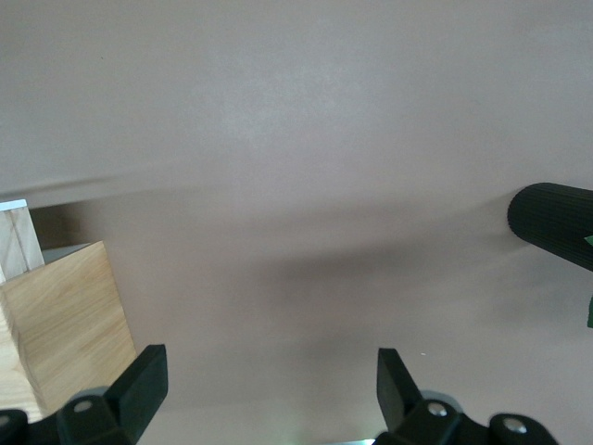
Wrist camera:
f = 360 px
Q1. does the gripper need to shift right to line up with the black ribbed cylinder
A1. yes

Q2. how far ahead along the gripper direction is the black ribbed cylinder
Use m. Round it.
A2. 0.29 m

